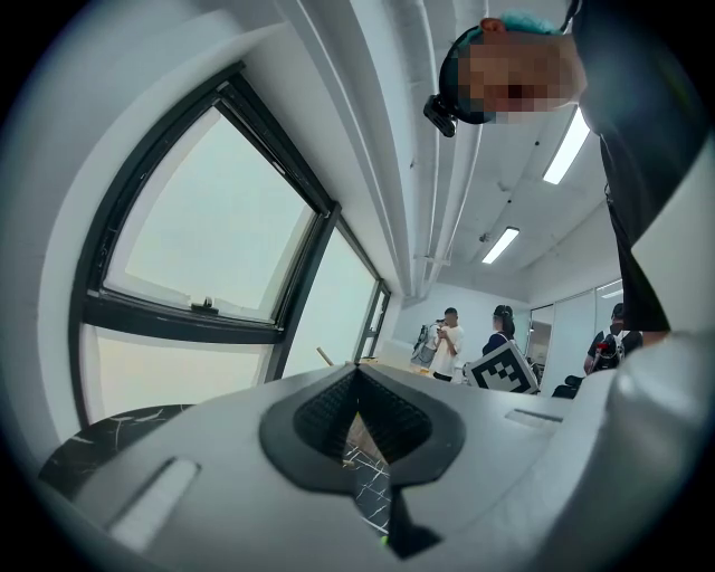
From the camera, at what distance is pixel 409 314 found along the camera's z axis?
13.231 feet

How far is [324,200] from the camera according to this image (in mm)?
982

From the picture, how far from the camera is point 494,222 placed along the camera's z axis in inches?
96.81

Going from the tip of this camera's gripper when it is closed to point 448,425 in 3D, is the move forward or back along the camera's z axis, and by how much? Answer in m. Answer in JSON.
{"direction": "back", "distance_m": 0.069}

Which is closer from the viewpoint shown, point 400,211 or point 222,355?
point 222,355

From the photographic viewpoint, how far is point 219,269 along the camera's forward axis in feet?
1.920

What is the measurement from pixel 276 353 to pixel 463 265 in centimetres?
463.6

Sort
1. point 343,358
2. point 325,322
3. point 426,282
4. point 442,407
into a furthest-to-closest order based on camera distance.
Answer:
point 426,282, point 343,358, point 325,322, point 442,407

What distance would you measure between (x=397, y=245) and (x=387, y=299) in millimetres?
1734

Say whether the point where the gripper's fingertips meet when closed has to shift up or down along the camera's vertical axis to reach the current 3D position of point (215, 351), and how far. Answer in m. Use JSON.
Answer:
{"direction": "down", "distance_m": 0.252}

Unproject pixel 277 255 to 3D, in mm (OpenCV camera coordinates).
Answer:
(-430, -151, 859)

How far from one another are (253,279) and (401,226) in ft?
4.314

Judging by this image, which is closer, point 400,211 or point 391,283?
point 400,211

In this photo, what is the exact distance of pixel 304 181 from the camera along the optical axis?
767 mm

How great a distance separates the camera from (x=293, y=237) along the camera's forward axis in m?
0.927

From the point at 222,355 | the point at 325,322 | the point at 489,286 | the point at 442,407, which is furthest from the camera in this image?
the point at 489,286

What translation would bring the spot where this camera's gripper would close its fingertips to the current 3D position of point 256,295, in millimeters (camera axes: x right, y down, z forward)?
(-525, 11, 680)

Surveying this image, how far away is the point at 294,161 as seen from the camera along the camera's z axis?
0.694 meters

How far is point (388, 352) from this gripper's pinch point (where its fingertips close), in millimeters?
1384

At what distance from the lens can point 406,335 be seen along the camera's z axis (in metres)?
3.898

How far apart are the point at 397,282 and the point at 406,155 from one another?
1.928 metres

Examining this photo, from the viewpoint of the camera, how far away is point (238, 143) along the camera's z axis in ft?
1.565

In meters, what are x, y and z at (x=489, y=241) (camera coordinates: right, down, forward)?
(2.667, -0.827, 2.809)

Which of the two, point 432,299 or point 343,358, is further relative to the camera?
point 432,299

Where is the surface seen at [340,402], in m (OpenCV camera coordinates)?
(-0.009, 0.066, 0.081)

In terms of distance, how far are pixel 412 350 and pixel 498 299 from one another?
3.888 meters

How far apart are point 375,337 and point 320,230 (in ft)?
8.913
